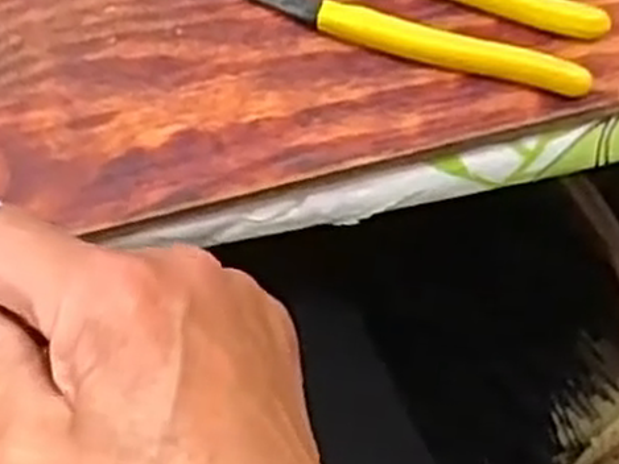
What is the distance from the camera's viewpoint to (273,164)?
0.395m

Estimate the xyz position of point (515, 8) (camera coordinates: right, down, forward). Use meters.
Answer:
(0.081, -0.087, 0.418)

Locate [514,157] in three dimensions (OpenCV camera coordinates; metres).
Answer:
(0.083, -0.030, 0.428)

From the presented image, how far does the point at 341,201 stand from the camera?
0.419 meters

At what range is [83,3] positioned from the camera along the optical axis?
418mm

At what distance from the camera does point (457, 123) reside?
0.403m

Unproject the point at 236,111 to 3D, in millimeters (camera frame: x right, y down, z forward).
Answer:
(-28, -46, 401)

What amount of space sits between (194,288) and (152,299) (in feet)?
0.045

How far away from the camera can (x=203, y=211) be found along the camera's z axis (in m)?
0.399

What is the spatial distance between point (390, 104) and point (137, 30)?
0.344 feet

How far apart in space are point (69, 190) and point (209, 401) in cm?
18.0

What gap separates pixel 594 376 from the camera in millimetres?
1089

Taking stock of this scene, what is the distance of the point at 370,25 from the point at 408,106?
0.113 ft

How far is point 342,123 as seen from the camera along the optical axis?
399mm

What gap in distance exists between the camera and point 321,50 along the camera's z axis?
409mm

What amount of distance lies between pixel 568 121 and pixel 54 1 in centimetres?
21.1

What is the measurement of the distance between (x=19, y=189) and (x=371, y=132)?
136 mm

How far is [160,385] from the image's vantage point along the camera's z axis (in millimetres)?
227
